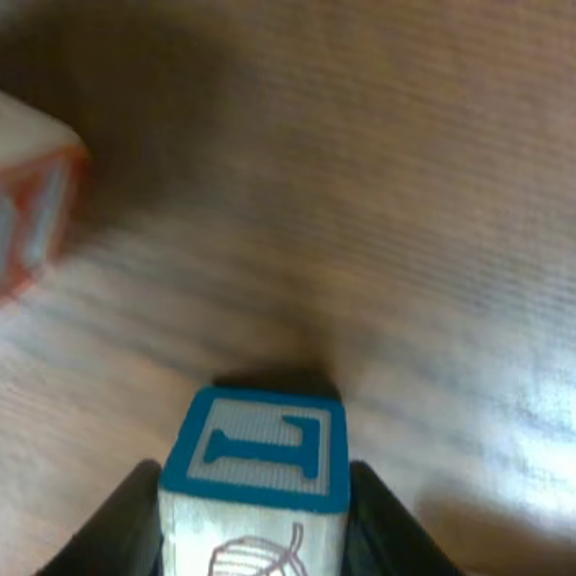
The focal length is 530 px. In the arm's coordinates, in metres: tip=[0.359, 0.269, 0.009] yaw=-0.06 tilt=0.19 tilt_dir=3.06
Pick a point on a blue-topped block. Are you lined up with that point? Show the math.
Blue-topped block: pixel (258, 453)
Where the gripper would land: (250, 489)
Gap right in the picture ≈ 0.002 m
Gap up in the picture ≈ 0.012 m
Picture right, in the arm's axes = (cos(yaw), sin(yaw)) = (cos(-0.06), sin(-0.06)) = (0.998, -0.060)
Picture up, in the arm's axes = (-sin(yaw), cos(yaw)) = (0.060, 0.998)
Move = gap right × picture right + gap up × picture up = 0.002 × (0.998, -0.060) + 0.012 × (0.060, 0.998) = (0.003, 0.012) m
New position = tip + move = (0.359, 0.269) + (0.003, 0.012) = (0.362, 0.281) m
Length of the move = √(0.003² + 0.012²) = 0.012 m
Lined up (within 0.02 m)? 0.012 < 0.02, so yes
